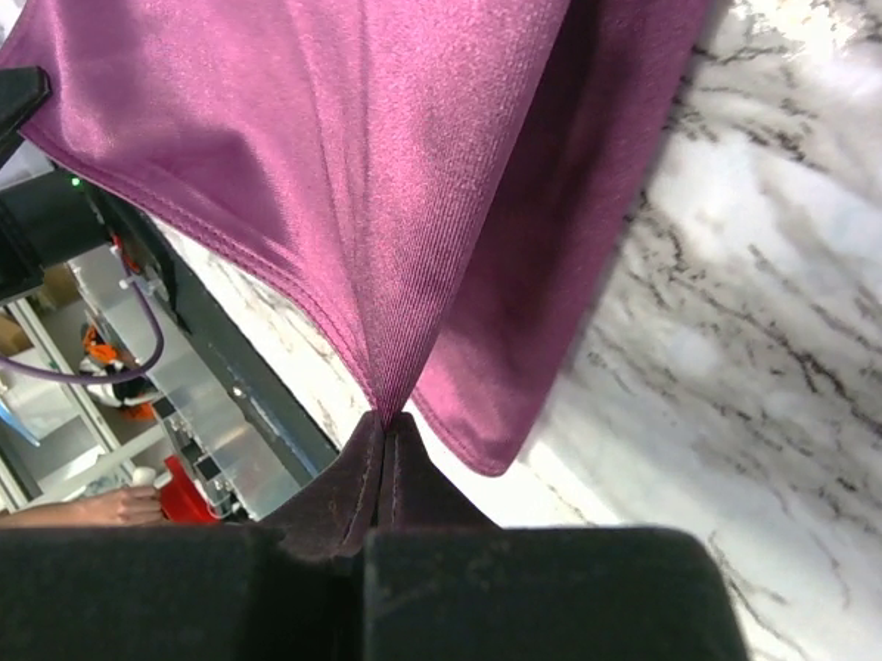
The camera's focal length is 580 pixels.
Q: How far are you from the cloth at [396, 117]? Measure from the fingertips. A rough figure will do. Reply in plain English.
A: The cloth at [396, 117] lies roughly 7 centimeters from the fingertips.
